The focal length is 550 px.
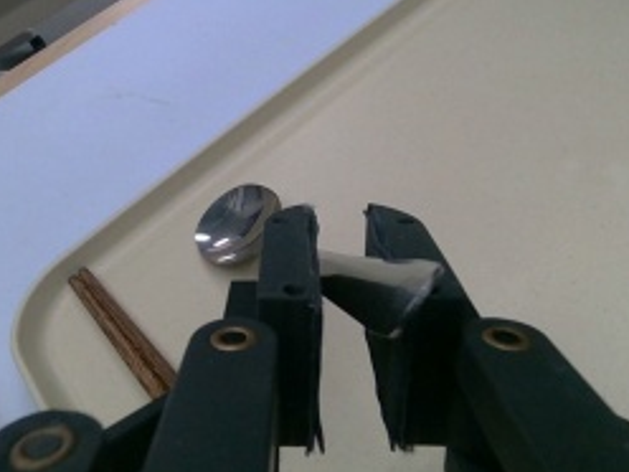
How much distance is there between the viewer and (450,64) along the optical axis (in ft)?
0.85

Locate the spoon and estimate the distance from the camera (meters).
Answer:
(242, 224), 0.209 meters

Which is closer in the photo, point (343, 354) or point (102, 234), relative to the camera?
point (343, 354)

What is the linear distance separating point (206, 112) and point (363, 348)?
168mm

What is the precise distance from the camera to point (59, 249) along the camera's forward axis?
24.4cm

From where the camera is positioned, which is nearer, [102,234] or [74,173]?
[102,234]

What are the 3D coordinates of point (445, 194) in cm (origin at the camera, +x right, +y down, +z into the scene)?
(4.8, -1.6, 20.7)

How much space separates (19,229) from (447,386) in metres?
0.25

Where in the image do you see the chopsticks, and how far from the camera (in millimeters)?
(120, 328), 198 millimeters

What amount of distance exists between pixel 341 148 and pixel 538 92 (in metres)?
0.08

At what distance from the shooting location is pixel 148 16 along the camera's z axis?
39.1 centimetres

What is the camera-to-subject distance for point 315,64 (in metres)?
0.27

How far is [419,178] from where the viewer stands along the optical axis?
0.21 m

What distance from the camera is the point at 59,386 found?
189 millimetres

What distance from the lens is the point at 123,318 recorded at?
0.20m

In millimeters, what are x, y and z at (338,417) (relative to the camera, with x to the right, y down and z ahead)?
(7, 52, 161)

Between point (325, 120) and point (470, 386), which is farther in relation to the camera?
point (325, 120)

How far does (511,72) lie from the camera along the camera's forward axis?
0.802 ft

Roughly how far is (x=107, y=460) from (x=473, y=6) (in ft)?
0.95
